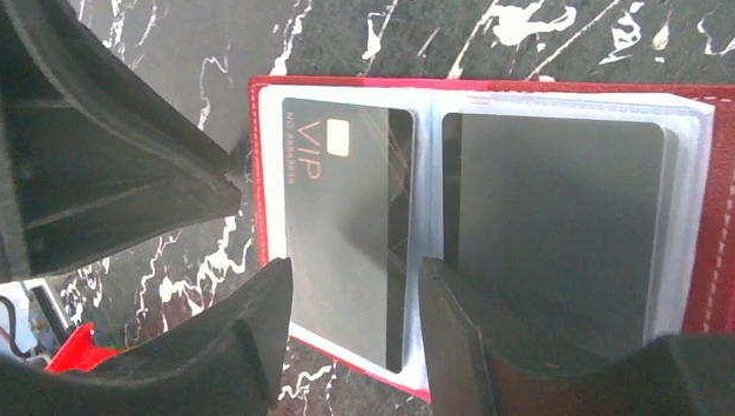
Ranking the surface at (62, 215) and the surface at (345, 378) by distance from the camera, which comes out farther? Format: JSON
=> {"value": "surface at (345, 378)"}
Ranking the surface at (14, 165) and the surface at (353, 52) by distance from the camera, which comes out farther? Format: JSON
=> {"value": "surface at (353, 52)"}
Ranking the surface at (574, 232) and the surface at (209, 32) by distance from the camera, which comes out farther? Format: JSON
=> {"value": "surface at (209, 32)"}
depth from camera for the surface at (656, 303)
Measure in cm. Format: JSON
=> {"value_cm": 10.4}
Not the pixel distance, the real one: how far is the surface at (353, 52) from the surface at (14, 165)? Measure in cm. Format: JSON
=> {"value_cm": 10.3}
